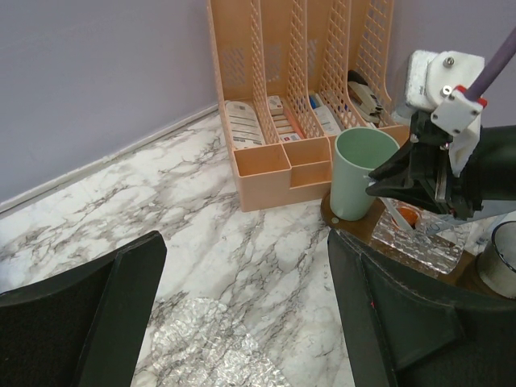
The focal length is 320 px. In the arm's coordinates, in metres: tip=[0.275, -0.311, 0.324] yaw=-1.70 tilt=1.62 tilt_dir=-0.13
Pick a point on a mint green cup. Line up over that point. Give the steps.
Mint green cup: at (363, 148)
Going straight down, the gripper lands at: (255, 386)
Error right in the image ≈ 0.162 m
Error up in the image ≈ 0.278 m
Image right, in the arm's axes = (cos(yaw), sin(yaw)) = (cos(-1.70), sin(-1.70)) = (-0.129, -0.992)
Image up, in the arm's axes = (-sin(yaw), cos(yaw)) = (0.992, -0.129)
Move = error right × image right + error up × image up = 0.162 × (-0.129, -0.992) + 0.278 × (0.992, -0.129) = (0.255, -0.197) m
New position = tip + move = (0.275, -0.311) + (0.255, -0.197) = (0.530, -0.508) m
Length of the move = √(0.255² + (-0.197)²) = 0.322 m
Already lined up (within 0.02 m)? 0.322 ≥ 0.02, so no
